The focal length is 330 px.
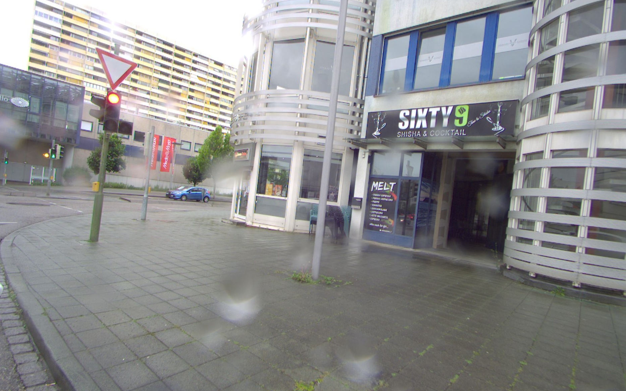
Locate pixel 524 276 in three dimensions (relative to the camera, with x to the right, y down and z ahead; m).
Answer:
(4.39, 1.63, 6.84)

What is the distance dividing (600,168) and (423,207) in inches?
198

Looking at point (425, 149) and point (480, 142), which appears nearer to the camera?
point (480, 142)

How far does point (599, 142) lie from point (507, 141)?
2.82 metres

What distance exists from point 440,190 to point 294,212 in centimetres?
535

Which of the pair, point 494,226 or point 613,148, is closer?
point 613,148

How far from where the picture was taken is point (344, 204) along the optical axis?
41.2ft

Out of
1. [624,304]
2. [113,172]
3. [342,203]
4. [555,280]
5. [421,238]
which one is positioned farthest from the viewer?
[113,172]

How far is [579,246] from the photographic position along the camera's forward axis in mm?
6165

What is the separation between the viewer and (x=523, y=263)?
6.95m

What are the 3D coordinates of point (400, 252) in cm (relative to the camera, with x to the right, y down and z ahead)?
(259, 163, 973)

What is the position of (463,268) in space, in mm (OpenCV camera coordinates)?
(3690, 1712, 8073)

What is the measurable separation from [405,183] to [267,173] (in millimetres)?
9155

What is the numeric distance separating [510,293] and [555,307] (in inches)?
26.5

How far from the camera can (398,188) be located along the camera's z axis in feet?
36.1

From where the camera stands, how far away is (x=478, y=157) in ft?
36.7

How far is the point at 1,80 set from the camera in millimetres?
35968

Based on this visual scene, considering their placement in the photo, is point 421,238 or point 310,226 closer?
point 421,238

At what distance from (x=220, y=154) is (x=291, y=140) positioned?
3239 centimetres

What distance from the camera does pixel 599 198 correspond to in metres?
6.03

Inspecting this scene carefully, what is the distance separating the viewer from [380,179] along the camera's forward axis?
454 inches

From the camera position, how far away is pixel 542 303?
5455 mm

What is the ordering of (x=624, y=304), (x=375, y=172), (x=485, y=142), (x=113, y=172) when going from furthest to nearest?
(x=113, y=172) > (x=375, y=172) > (x=485, y=142) > (x=624, y=304)
